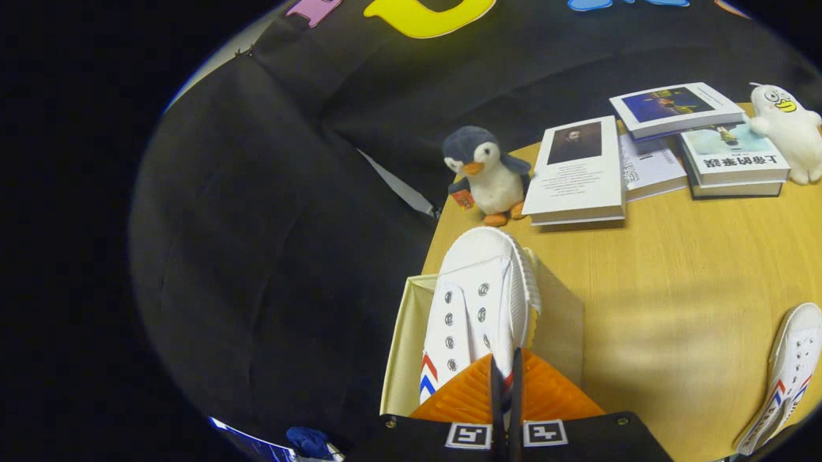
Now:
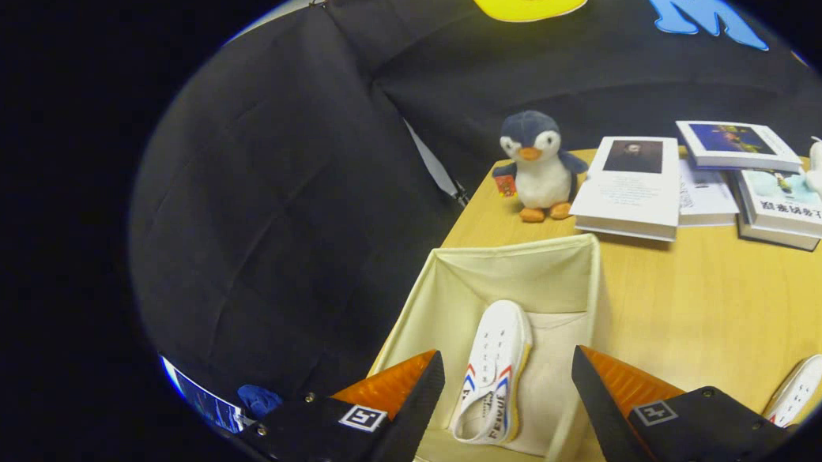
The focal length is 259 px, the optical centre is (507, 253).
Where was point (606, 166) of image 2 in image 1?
[550, 159]
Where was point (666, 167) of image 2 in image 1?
[606, 147]
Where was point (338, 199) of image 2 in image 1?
[321, 241]
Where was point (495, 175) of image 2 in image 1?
[452, 192]
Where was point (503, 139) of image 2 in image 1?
[447, 160]
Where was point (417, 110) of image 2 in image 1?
[369, 141]
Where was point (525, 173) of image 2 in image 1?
[476, 185]
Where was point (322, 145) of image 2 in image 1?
[292, 195]
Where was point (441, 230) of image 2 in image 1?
[422, 249]
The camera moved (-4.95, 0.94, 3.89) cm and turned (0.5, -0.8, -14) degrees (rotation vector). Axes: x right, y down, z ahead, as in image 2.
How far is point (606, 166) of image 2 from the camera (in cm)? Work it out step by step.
Same point in image 1: (550, 159)
Lens distortion: too large to triangulate
Depth ≈ 44.5 cm
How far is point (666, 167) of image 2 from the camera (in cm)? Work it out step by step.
Same point in image 1: (606, 147)
Lens distortion: too large to triangulate
Depth ≈ 37.8 cm
